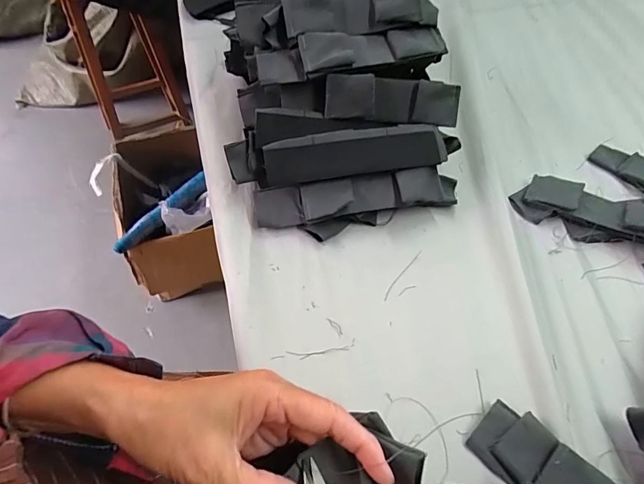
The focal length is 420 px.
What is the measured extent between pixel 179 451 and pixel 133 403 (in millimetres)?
38

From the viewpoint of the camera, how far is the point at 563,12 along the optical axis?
0.783 metres

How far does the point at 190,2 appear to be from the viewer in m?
0.690

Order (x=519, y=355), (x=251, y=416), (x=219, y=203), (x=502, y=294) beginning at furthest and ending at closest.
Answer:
(x=219, y=203) → (x=502, y=294) → (x=519, y=355) → (x=251, y=416)

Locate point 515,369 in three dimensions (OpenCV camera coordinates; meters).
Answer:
(0.167, 0.110, 0.359)

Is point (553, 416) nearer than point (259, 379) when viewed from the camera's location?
No

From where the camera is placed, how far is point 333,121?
45.0cm

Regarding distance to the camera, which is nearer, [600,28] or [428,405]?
[428,405]

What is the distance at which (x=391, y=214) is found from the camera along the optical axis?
453 millimetres

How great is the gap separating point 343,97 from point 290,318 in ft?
0.776

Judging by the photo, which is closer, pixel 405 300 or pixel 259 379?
pixel 259 379

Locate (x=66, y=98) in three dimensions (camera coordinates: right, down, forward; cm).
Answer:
(-103.1, -57.9, 169.3)

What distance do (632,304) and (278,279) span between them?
0.344 meters

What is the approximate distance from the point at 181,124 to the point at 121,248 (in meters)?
0.639

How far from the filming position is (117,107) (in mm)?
1681

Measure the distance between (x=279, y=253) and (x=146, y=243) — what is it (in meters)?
0.680

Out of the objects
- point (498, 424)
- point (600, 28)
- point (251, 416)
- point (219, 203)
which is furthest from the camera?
point (600, 28)

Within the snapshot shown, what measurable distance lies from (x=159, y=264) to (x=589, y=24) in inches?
41.95

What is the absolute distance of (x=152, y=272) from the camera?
1.077 metres

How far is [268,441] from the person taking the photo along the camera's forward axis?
245 millimetres

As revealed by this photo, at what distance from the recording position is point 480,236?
443 millimetres

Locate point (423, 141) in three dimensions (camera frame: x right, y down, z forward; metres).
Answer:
(0.108, -0.107, 0.444)

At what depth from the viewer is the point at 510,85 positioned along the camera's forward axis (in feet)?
2.083
